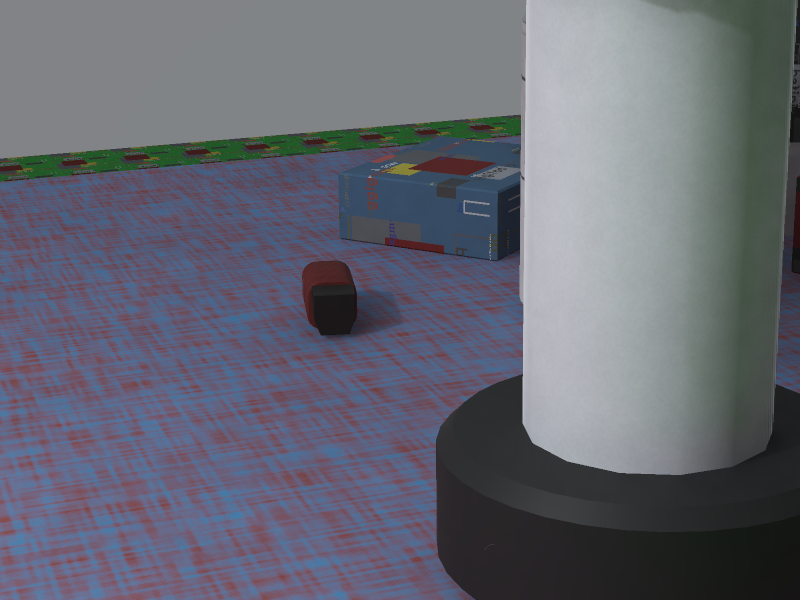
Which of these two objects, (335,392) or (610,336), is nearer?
(610,336)

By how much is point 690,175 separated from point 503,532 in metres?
0.089

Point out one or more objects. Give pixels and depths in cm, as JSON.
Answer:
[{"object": "box", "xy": [437, 199], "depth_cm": 66.7}]

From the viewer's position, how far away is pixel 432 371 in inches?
21.14

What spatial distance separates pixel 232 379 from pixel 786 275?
233 millimetres

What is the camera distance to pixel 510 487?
36.3 cm

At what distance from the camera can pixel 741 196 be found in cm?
35.1

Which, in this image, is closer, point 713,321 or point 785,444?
point 713,321

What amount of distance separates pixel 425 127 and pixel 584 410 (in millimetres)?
5167

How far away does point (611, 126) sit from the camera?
0.346 meters

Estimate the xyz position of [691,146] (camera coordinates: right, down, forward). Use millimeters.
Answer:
(61, -32, 344)

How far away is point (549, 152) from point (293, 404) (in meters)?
0.176

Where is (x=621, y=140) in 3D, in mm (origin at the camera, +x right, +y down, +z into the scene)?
(47, -34, 346)

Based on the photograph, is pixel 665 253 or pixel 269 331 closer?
pixel 665 253

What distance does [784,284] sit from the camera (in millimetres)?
626

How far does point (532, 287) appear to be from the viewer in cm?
37.6

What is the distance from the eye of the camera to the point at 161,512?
0.434 m

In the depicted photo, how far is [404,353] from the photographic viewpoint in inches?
21.84
